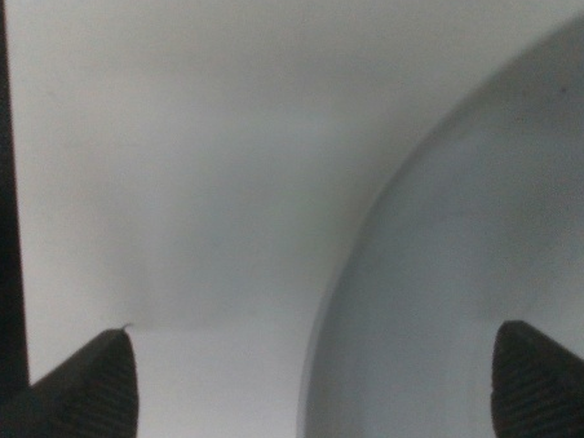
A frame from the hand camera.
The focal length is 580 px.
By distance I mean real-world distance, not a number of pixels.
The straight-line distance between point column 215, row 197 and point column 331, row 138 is 1.1 inches.
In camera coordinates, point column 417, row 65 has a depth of 5.0 inches.
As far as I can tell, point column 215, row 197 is 5.2 inches from the camera.
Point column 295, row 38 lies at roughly 4.9 inches from the camera.
